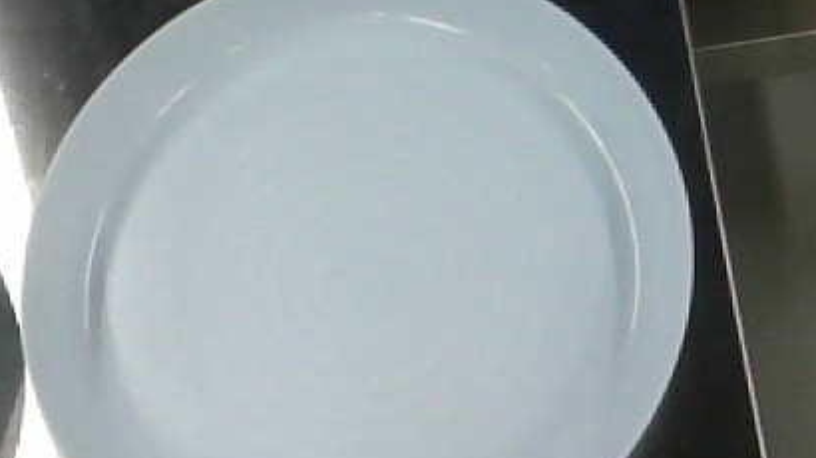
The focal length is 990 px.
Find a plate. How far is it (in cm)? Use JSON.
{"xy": [359, 259], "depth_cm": 28.7}
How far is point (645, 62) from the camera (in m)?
0.30
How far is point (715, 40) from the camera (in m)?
0.75
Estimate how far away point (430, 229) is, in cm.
28.6
